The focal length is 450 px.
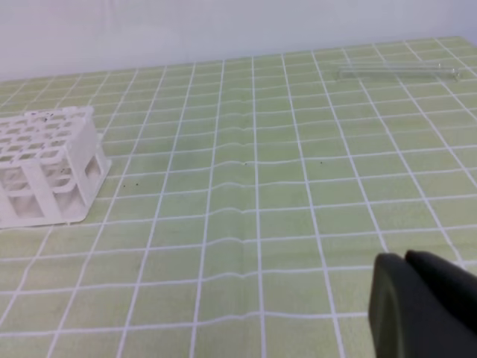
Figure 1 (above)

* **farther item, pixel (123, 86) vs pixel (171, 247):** pixel (123, 86)
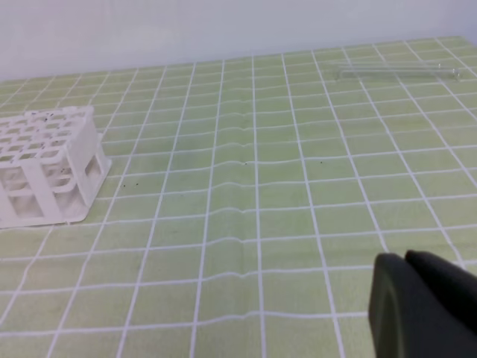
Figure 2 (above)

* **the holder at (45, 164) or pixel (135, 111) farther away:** pixel (135, 111)
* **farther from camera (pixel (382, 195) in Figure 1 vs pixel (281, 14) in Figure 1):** pixel (281, 14) in Figure 1
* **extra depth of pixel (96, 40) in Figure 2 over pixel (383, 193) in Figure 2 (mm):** 350
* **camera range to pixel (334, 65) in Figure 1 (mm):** 660
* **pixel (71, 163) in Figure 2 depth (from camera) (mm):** 393
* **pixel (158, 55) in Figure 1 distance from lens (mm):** 752
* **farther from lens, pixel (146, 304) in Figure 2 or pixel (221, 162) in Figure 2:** pixel (221, 162) in Figure 2
